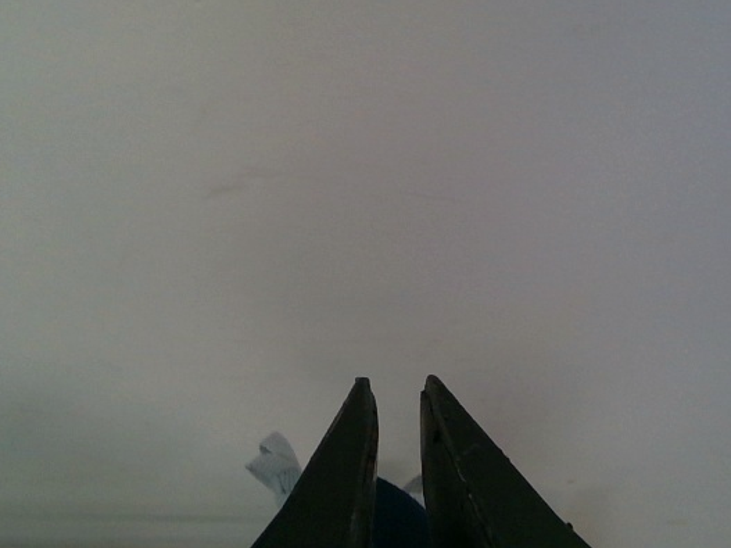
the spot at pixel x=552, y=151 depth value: 21 centimetres.
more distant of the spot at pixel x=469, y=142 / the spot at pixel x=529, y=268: The spot at pixel x=529, y=268.
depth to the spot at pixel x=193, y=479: 35 centimetres.
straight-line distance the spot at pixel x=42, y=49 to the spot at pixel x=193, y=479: 26 centimetres.
